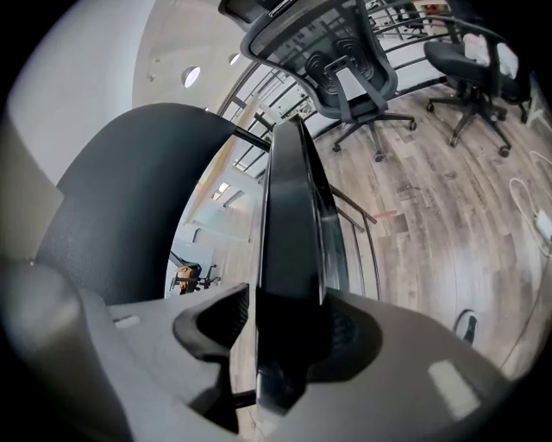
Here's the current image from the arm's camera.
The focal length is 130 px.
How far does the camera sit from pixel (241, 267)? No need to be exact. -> 151 cm.
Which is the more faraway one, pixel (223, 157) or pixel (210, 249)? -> Pixel (210, 249).
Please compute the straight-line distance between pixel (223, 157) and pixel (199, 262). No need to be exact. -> 239 cm.
